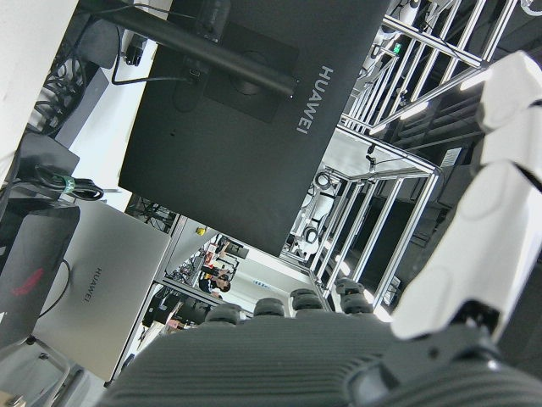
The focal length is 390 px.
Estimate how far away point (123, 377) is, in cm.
9.6
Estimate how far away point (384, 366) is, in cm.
8.8
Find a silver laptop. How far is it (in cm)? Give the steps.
Location: (115, 252)
Endpoints: (69, 357), (126, 214)
Size in the image = √((126 − 69)² + (357 − 214)²) = 154 px
Physical size ≈ 30.5 cm
Distance = focal length × physical size / size in the image = 390 × 30.5 / 154 = 77.2 cm
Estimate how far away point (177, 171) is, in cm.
66.8
